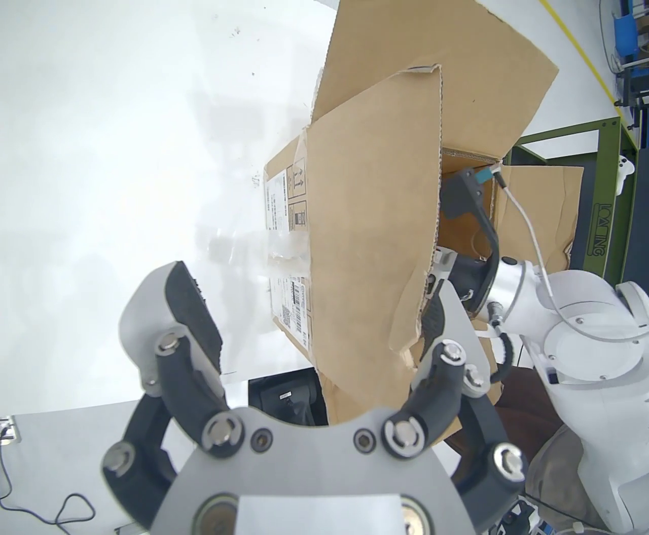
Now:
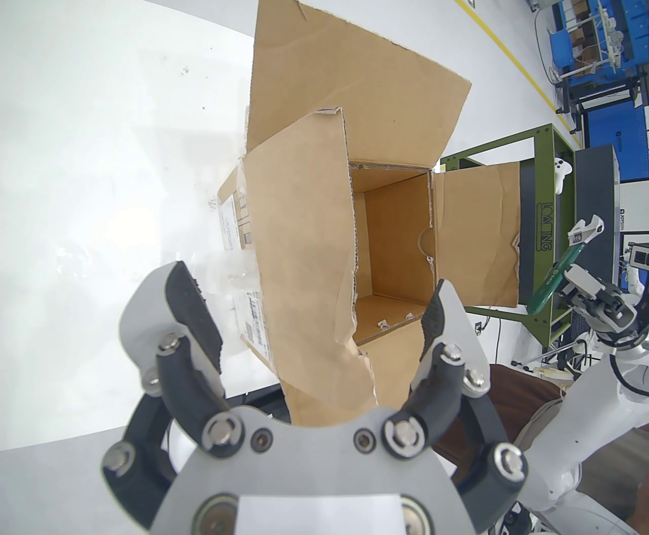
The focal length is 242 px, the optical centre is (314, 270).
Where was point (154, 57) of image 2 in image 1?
[206, 17]
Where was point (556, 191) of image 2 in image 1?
[617, 192]
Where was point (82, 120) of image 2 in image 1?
[131, 83]
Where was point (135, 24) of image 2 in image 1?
out of view
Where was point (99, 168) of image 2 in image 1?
[146, 136]
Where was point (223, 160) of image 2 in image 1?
[270, 134]
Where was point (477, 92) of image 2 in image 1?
hidden
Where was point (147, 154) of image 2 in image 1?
[195, 124]
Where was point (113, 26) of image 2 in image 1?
out of view
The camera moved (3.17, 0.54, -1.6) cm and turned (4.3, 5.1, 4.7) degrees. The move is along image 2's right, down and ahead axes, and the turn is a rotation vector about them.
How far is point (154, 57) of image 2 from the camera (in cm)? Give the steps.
Match in image 1: (206, 17)
Lens distortion: too large to triangulate
Depth ~ 31.2 cm
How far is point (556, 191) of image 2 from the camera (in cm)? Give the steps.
Match in image 1: (617, 192)
Lens distortion: too large to triangulate
Depth ~ 76.1 cm
